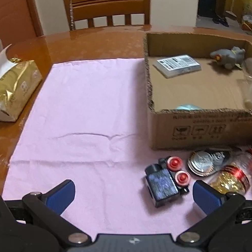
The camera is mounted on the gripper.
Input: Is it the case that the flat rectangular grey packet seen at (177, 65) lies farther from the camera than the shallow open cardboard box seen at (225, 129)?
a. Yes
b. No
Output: a
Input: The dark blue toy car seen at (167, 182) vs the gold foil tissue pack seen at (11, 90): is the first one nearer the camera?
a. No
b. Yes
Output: b
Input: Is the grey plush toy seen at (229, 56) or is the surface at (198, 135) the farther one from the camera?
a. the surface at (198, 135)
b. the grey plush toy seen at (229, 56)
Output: b
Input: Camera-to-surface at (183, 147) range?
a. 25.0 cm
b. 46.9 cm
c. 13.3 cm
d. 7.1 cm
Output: a
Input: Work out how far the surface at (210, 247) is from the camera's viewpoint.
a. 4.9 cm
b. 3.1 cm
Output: a
